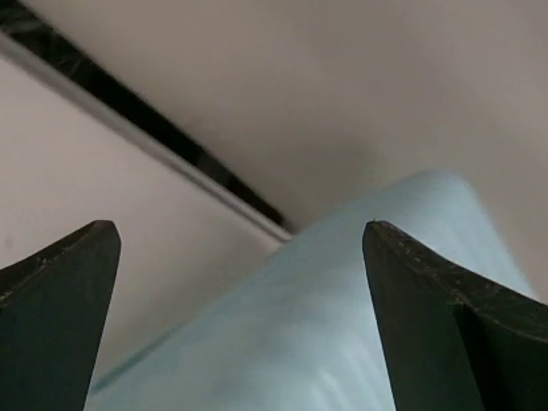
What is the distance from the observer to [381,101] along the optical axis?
44.4 centimetres

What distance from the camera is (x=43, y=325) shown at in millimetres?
100

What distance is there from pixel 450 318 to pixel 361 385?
0.194 m

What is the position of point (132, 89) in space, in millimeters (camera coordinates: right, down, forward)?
(-142, -116, 509)

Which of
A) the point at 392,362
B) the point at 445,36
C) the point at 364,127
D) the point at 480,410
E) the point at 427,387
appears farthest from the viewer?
the point at 364,127

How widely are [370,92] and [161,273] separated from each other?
0.801ft

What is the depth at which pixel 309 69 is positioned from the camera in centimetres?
43.6

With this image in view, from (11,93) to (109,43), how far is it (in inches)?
3.90

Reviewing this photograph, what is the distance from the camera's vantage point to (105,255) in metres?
0.139

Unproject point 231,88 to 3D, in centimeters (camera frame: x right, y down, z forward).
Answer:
(-3.9, -10.9, 47.5)

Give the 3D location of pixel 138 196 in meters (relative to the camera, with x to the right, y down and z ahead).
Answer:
(-0.126, -0.008, 0.480)

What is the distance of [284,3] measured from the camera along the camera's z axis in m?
0.393

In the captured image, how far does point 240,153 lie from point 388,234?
421 mm

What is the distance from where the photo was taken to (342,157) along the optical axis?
509 mm

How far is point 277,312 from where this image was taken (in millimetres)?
283

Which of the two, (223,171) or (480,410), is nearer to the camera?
(480,410)

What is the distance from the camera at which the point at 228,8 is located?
1.343ft

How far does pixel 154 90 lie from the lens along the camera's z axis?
0.504 metres

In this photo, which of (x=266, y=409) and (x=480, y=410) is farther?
(x=266, y=409)

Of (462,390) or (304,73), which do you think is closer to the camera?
(462,390)

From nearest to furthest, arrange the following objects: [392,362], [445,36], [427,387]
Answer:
[427,387] < [392,362] < [445,36]

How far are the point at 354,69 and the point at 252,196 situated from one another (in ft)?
0.697

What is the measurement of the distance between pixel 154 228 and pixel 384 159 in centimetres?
22.6
